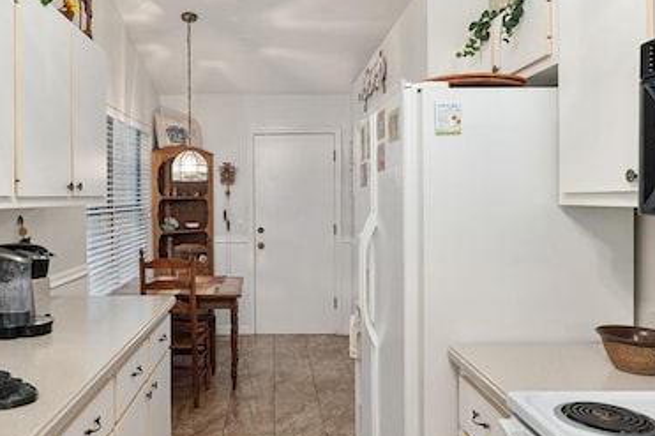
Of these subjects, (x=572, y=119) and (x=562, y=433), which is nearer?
(x=562, y=433)

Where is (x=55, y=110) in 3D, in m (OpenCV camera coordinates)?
(-1.06, -0.42, 1.96)

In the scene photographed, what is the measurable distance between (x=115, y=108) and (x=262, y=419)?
2.40m

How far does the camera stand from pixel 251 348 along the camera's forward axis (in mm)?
5006

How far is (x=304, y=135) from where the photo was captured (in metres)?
5.47

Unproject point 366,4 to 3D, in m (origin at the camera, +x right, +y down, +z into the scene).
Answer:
(0.27, -1.54, 3.82)

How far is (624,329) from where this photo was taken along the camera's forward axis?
1.74m

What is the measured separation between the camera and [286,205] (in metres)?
5.47

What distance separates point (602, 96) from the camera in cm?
158

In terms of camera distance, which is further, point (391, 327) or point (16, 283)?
point (391, 327)

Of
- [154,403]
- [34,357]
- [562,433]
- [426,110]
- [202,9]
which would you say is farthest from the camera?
[202,9]

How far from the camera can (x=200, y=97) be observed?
532 centimetres

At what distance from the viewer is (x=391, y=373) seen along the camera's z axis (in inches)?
84.8

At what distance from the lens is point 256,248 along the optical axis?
544 centimetres

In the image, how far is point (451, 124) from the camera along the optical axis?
73.3 inches

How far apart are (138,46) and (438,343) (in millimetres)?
3633

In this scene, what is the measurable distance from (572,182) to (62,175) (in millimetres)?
1859

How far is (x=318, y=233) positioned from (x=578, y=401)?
13.9 ft

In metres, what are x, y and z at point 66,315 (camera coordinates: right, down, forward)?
(-1.09, 0.40, 2.14)

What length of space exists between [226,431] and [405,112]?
2.34 meters

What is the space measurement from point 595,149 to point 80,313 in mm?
1988

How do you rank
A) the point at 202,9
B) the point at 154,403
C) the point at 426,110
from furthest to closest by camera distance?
the point at 202,9, the point at 154,403, the point at 426,110

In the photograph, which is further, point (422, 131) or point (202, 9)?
point (202, 9)
